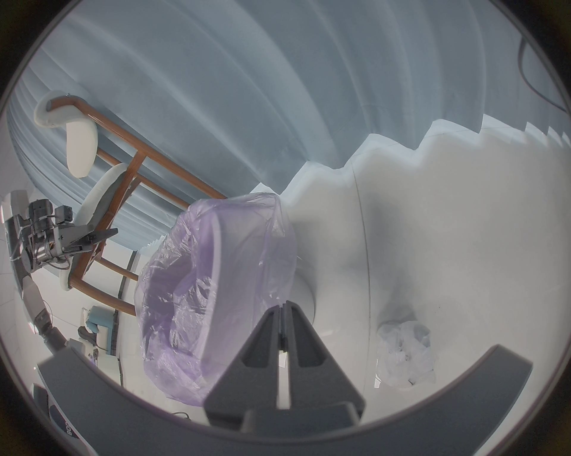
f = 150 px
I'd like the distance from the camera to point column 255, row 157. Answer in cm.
Approximately 35.4 centimeters.

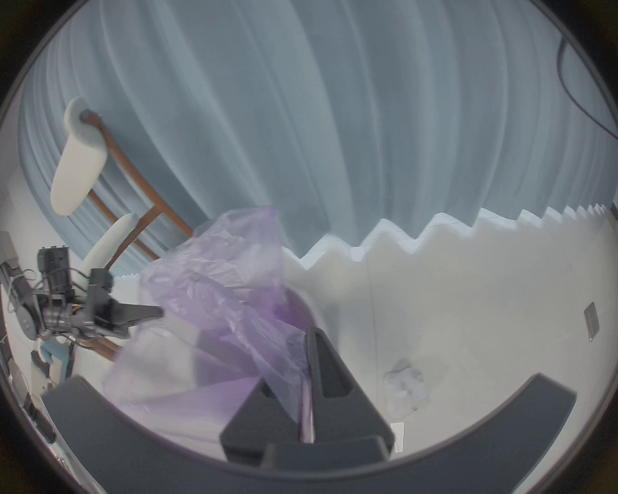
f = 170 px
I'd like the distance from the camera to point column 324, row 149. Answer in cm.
Approximately 33.0 centimeters.

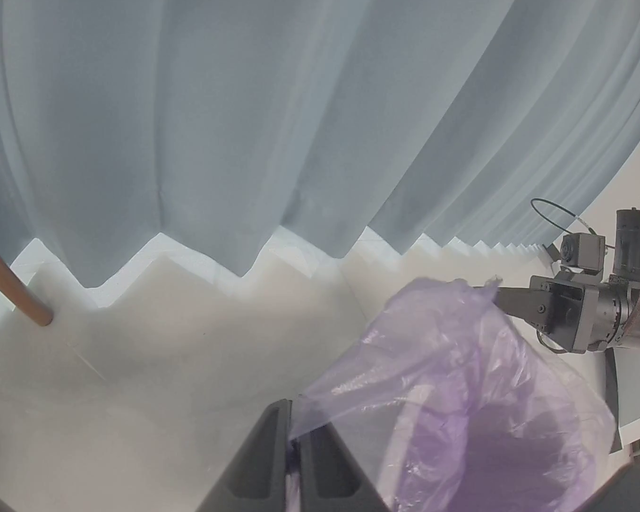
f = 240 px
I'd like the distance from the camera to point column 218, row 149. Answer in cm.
Approximately 22.5 centimeters.

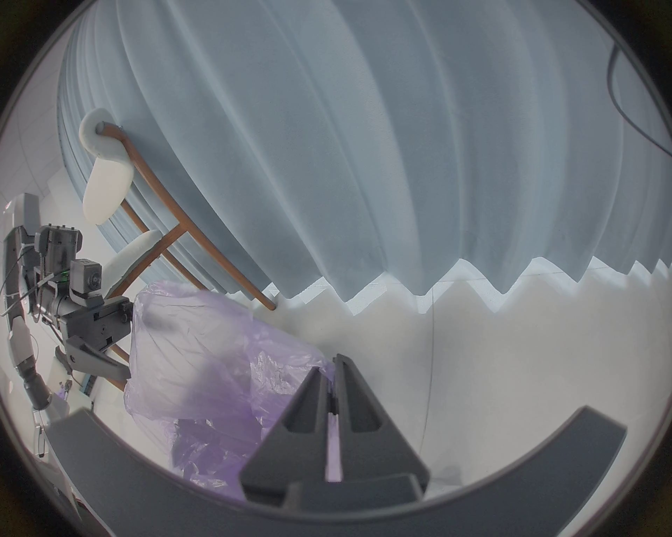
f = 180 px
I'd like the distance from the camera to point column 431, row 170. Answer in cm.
Approximately 23.0 centimeters.

